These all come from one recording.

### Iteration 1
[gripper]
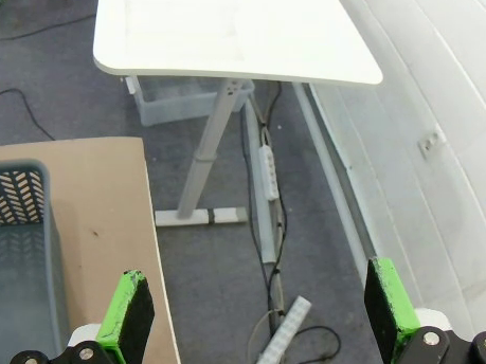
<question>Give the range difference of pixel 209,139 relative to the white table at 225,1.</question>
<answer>0.242 m</answer>

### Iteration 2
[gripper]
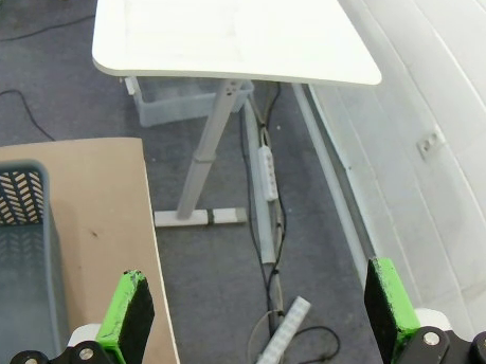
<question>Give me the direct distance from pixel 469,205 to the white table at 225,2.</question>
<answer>0.956 m</answer>
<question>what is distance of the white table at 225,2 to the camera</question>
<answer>0.773 m</answer>

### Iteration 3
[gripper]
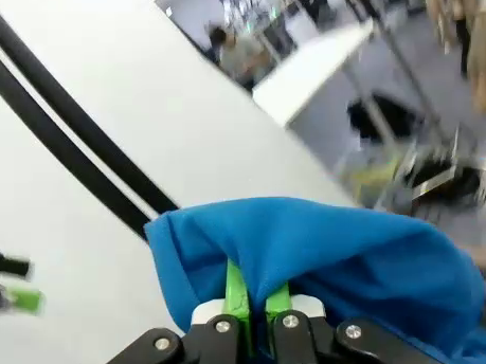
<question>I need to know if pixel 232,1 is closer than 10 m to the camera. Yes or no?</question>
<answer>Yes</answer>
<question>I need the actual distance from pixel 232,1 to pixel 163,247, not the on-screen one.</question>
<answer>5.377 m</answer>
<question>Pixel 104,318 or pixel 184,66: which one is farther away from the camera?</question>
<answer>Pixel 184,66</answer>
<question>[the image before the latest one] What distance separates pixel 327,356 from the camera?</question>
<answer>1.334 m</answer>
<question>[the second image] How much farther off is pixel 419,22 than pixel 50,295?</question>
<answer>0.932 m</answer>
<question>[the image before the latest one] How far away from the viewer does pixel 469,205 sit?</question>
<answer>1.095 m</answer>
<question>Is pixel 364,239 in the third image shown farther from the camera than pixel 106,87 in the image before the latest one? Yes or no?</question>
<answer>No</answer>
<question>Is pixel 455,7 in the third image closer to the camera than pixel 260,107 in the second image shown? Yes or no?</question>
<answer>No</answer>
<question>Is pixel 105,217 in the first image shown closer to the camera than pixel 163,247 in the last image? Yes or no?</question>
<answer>No</answer>
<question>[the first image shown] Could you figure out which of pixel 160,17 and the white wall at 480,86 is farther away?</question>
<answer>The white wall at 480,86</answer>
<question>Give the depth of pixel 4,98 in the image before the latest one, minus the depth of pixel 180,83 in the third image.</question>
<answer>0.512 m</answer>
